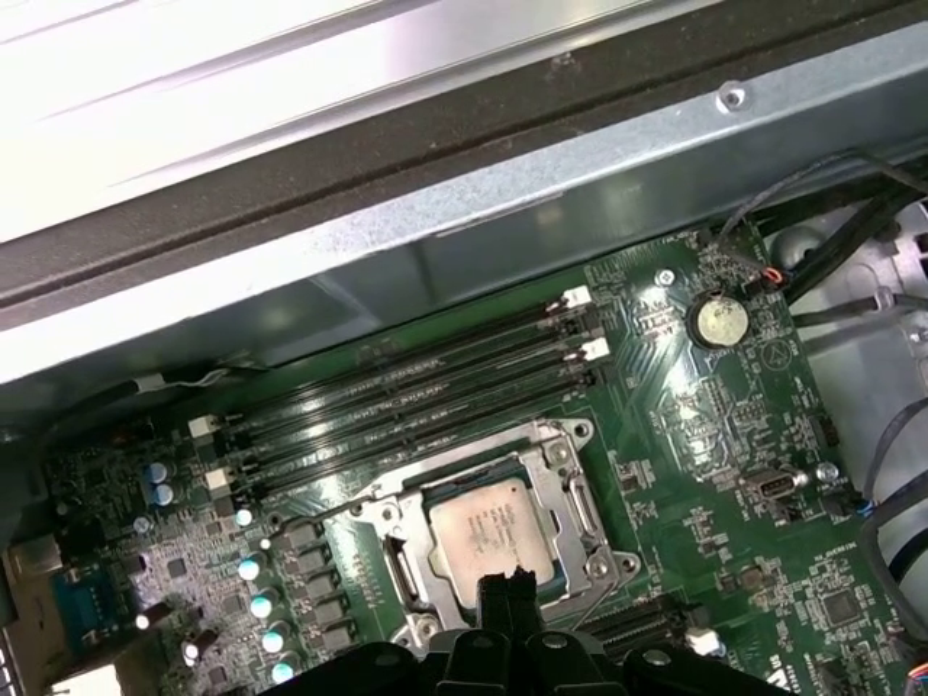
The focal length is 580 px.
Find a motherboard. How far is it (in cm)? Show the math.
Pixel: (606, 427)
Endpoints: (48, 463), (840, 463)
Span in the image = 840 - 48 = 792 px
True span ≈ 31.6 cm
Depth = focal length * true span / span in the image = 580 * 31.6 / 792 = 23.1 cm
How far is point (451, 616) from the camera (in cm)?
21.7
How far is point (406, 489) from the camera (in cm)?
22.3
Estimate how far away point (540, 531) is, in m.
0.218
